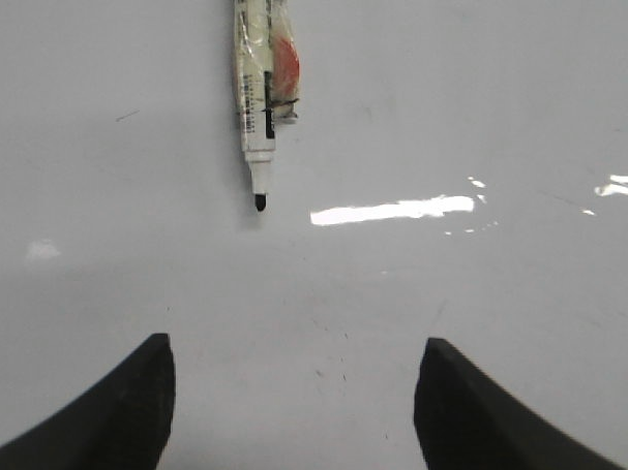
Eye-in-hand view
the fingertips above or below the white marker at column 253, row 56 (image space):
below
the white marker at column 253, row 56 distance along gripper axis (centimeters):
12.4
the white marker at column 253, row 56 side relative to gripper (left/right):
left
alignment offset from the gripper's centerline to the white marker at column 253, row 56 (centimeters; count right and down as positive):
[-1.6, -6.4]
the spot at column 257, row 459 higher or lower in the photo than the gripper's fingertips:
lower
